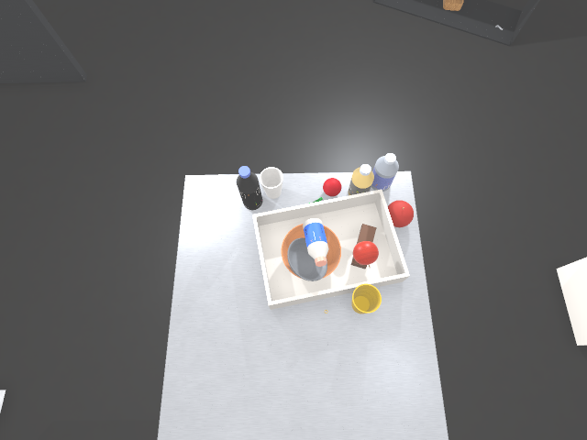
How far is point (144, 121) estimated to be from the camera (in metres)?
2.047

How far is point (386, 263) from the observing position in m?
1.085

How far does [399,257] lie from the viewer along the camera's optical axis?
1024 millimetres

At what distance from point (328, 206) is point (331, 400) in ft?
1.701

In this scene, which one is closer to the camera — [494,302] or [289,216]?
[289,216]

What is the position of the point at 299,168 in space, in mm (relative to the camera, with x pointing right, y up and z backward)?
(30, 264, -1924)

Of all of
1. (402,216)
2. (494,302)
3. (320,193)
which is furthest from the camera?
(494,302)

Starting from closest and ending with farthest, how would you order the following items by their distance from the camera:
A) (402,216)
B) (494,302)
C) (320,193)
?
(402,216)
(320,193)
(494,302)

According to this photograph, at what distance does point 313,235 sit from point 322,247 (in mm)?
44

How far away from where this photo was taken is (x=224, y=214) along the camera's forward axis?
1.154 m

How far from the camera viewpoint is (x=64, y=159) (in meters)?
1.970

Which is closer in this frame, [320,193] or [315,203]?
[315,203]

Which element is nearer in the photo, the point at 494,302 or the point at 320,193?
the point at 320,193

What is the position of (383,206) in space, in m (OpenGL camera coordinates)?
(0.257, 0.038, -1.074)

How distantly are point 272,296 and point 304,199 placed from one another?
313 mm

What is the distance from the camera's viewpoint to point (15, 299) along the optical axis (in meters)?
1.706

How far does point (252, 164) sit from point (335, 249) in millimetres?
998

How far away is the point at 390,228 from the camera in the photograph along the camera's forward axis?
1.055 m

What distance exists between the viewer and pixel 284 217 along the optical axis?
43.98 inches

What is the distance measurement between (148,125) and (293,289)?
1.436 m

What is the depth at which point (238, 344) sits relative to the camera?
101.5 cm

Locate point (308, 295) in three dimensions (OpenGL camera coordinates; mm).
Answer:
(39, -197, -984)

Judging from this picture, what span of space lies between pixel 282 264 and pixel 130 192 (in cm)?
115.1
